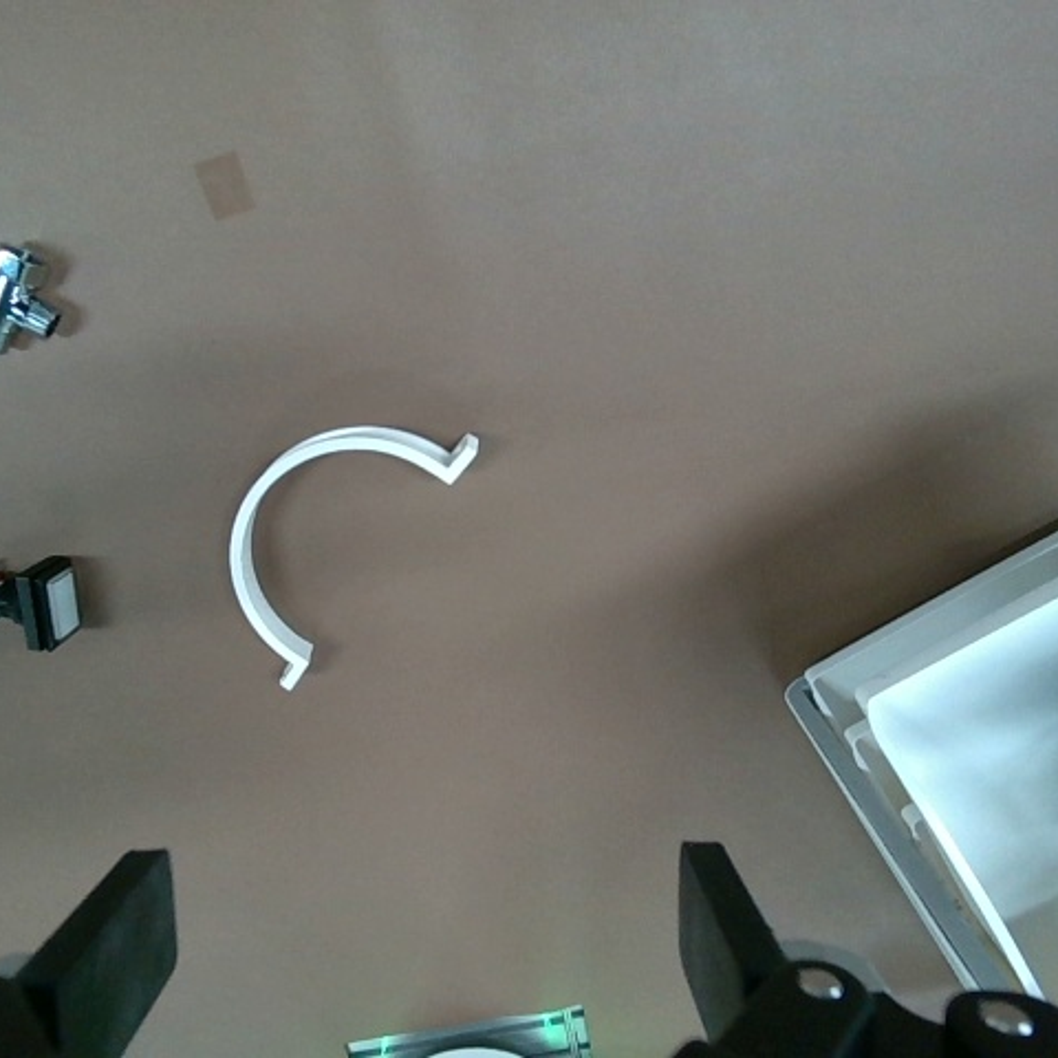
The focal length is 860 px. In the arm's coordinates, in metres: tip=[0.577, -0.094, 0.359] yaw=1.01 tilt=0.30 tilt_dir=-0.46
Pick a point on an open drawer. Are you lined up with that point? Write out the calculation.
Open drawer: pixel (1006, 752)
Where the gripper would land: (446, 411)
Error right in the picture ≈ 0.281 m
Error up in the picture ≈ -0.149 m
Picture right, in the arm's axes = (cos(yaw), sin(yaw)) = (cos(1.01), sin(1.01)) = (0.532, 0.847)
Picture up, in the arm's axes = (-sin(yaw), cos(yaw)) = (-0.847, 0.532)
Move = error right × picture right + error up × picture up = 0.281 × (0.532, 0.847) + (-0.149) × (-0.847, 0.532) = (0.276, 0.159) m
Goal = tip + move = (0.577, -0.094) + (0.276, 0.159) = (0.853, 0.065) m
Length of the move = √(0.276² + 0.159²) = 0.319 m
Lined up (within 0.02 m)? 0.319 ≥ 0.02, so no
